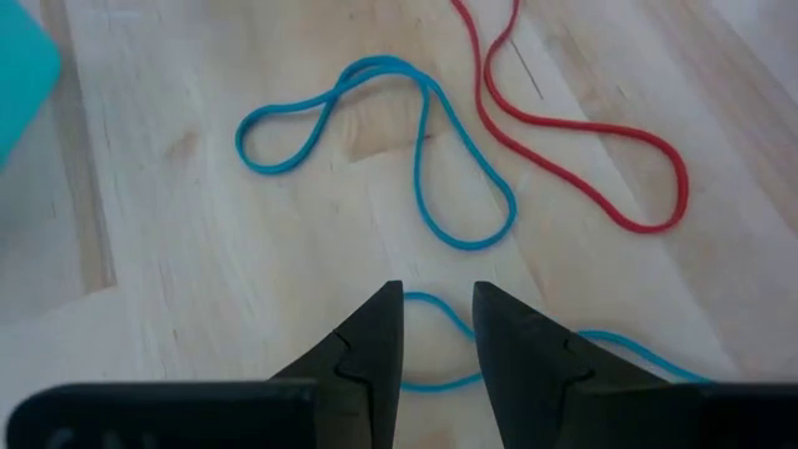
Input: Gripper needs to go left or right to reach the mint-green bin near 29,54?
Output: Left.
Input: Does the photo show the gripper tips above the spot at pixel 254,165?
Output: No.
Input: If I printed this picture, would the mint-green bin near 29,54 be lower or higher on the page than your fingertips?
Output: Higher.
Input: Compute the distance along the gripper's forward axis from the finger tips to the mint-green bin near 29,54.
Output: 6.1 cm.
